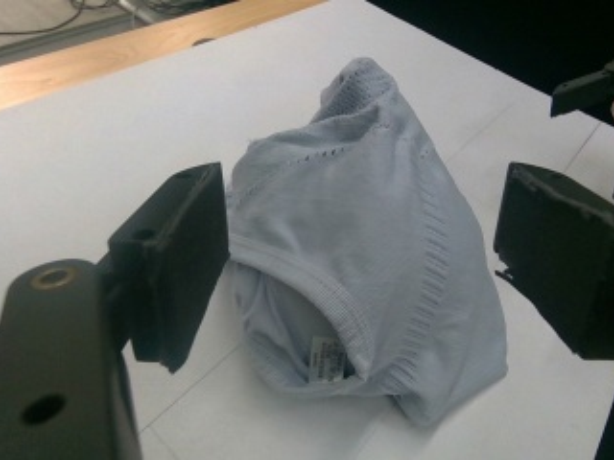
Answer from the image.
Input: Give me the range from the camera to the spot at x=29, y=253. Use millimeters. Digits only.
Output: 284
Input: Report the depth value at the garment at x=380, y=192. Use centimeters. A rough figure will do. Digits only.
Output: 19
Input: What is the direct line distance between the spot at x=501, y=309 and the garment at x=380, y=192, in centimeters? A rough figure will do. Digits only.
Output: 15
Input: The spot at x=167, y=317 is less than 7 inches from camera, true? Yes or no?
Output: yes
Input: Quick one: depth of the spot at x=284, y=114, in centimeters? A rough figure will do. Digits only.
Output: 42
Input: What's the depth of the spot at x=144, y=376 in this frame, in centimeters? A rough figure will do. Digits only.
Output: 24
